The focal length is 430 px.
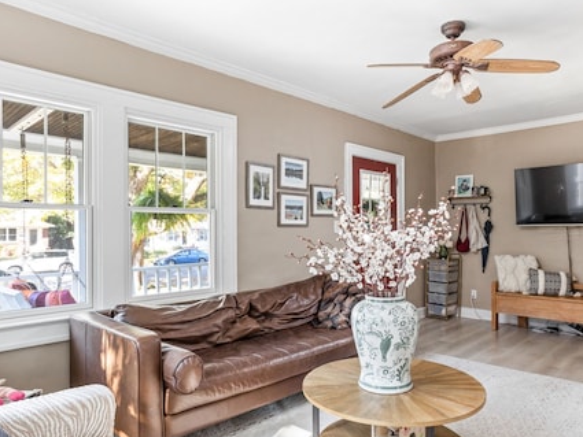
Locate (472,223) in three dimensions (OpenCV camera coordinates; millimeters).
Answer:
(2538, 77, 5816)

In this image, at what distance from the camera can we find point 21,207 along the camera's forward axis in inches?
110

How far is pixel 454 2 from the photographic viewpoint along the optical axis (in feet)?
8.44

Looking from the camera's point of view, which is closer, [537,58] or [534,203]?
[537,58]

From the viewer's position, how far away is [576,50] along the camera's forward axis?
318 centimetres

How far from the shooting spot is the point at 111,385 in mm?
2449

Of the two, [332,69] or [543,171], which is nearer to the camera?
[332,69]

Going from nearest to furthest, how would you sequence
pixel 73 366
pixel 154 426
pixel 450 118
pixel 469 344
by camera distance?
pixel 154 426 < pixel 73 366 < pixel 469 344 < pixel 450 118

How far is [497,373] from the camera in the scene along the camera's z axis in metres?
3.54

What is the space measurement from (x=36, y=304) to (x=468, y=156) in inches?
211

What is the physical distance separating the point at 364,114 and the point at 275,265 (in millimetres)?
2213

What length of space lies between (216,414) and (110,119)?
2.08 metres

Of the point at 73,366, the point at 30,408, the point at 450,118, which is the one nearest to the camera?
the point at 30,408

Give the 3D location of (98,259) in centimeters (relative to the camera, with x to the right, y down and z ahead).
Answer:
(-131, 28, 304)

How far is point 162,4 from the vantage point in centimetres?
279

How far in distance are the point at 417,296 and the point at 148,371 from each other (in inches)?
169

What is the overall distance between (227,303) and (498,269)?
3696 mm

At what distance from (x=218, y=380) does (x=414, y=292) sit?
3.84 m

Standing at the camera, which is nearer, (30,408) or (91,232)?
(30,408)

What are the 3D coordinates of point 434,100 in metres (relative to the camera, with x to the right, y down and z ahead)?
(1.55, -1.27, 4.56)

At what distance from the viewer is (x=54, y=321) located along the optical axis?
284 centimetres

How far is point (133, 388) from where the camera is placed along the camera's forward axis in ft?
7.51

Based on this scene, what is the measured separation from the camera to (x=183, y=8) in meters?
2.83
